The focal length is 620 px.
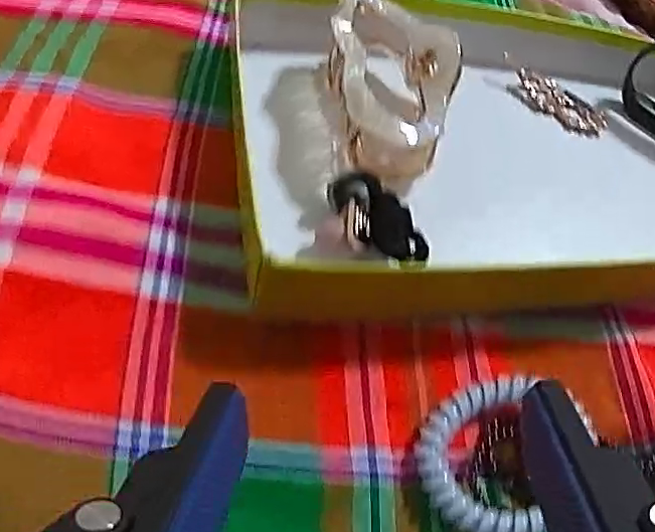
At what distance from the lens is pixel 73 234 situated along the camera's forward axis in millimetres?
189

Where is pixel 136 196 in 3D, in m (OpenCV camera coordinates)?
(-0.066, -0.023, 0.206)

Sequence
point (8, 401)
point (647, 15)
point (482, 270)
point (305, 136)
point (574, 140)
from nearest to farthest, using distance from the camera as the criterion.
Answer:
1. point (8, 401)
2. point (482, 270)
3. point (305, 136)
4. point (574, 140)
5. point (647, 15)

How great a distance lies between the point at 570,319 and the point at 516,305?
0.093ft

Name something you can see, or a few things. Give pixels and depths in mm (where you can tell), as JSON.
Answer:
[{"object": "pale coil hair tie", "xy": [472, 465]}, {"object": "plaid cloth", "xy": [9, 188], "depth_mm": 192}]

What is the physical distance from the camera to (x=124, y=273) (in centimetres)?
18.7

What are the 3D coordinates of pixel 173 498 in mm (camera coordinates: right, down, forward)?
(-23, 34, 85)

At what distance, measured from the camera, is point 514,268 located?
18.0 cm

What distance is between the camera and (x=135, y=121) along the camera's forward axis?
227 mm

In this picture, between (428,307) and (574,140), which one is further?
(574,140)

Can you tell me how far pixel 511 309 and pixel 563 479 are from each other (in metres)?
0.120

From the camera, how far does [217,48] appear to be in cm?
26.3

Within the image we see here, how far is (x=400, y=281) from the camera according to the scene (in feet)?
0.582

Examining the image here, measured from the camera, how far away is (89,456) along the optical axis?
0.152m

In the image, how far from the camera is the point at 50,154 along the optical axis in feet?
0.675

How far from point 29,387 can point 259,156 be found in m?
0.120

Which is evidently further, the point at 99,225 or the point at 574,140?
the point at 574,140
